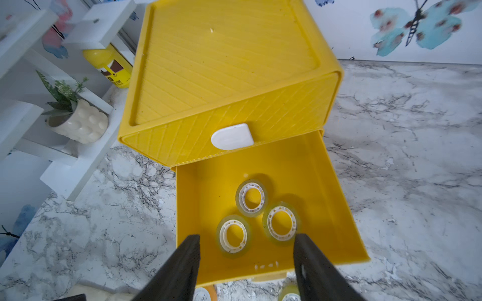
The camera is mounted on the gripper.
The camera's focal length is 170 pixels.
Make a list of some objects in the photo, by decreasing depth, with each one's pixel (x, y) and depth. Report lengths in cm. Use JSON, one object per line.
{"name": "yellow cartoon container", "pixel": [110, 62], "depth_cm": 45.4}
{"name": "white plant pot", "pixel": [87, 124], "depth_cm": 42.6}
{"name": "green potted plant", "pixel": [71, 116], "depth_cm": 39.5}
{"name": "clear tape roll", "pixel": [246, 185], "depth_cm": 23.3}
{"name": "clear tape roll", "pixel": [229, 250], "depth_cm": 20.8}
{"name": "clear tape roll", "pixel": [288, 238], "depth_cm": 19.7}
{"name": "yellow plastic drawer box", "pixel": [202, 68], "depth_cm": 15.4}

